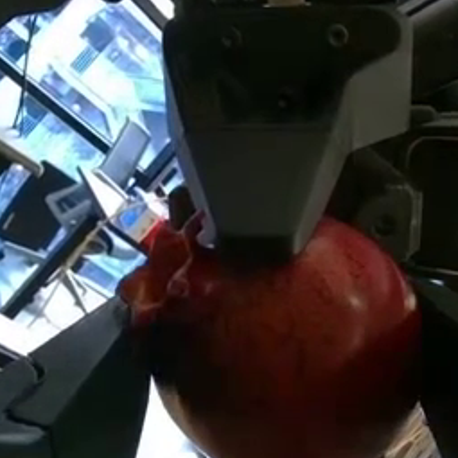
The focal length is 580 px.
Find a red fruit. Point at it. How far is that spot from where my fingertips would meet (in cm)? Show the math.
Where the fingertips would meet: pixel (288, 299), depth: about 10.9 cm
Red fruit: pixel (282, 343), depth: about 8.2 cm
Ahead = object depth - fingertip depth = 8.2 - 10.9 = -2.7 cm
Right of the fingertips: about -0.3 cm
Down from the fingertips: about 0.2 cm
Distance = sqrt(ahead^2 + right^2 + down^2) = sqrt((-2.7)^2 + (-0.3)^2 + 0.2^2) = 2.7 cm
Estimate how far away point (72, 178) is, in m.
3.376
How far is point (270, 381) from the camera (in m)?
0.082
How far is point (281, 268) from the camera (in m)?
0.085
